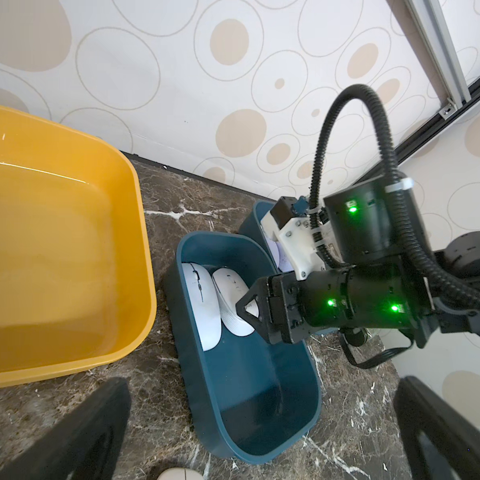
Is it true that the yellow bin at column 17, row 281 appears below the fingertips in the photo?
No.
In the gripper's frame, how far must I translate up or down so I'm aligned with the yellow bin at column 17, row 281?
It's 0.055 metres down in the gripper's frame.
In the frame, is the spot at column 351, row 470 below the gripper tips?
Yes.
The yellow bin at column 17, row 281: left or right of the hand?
For the yellow bin at column 17, row 281, it's left.
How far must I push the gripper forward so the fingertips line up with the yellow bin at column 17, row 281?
Around 0.143 metres forward.
